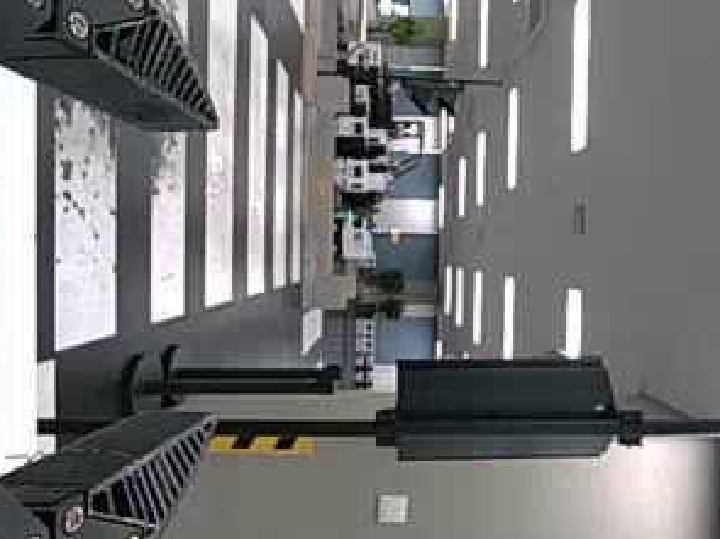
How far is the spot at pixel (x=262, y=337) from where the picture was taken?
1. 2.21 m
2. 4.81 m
2

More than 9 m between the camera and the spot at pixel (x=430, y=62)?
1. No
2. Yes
2

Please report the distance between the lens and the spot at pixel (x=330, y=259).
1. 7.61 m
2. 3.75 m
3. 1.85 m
1

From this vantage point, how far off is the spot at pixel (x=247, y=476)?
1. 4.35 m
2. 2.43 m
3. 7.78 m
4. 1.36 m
2

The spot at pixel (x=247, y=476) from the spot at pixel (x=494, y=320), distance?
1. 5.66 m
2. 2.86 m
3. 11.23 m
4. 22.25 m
1

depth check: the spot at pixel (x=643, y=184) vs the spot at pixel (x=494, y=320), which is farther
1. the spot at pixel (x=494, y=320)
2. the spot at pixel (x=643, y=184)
1

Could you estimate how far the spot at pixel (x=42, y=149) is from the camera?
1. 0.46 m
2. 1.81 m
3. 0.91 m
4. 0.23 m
2

